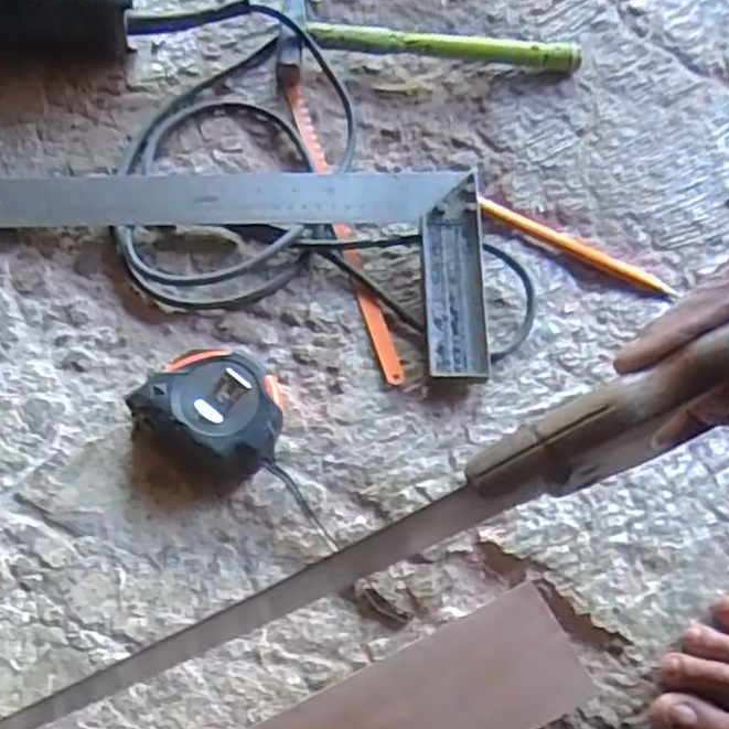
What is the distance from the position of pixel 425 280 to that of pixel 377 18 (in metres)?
0.29

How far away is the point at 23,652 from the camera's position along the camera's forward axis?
15.96 inches

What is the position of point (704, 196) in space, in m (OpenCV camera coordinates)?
(0.248, -0.115, 0.653)

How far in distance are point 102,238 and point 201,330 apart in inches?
3.97

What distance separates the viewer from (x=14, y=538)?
0.44 m

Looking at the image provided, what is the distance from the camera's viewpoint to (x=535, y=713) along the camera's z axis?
1.330ft

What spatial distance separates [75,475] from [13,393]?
2.92 inches

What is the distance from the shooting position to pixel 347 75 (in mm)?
686

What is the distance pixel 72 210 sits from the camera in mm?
546

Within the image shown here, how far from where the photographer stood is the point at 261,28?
0.69m

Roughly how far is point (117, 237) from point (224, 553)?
0.784 feet

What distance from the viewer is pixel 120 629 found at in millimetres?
425

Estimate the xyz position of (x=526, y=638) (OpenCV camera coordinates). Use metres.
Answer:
(0.087, 0.154, 0.420)

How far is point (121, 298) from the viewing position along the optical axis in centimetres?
54.2

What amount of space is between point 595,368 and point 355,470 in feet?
0.60

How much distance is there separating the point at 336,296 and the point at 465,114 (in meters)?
0.22

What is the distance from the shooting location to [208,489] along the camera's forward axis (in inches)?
18.78

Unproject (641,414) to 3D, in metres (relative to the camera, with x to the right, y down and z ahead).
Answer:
(0.098, 0.022, 0.297)
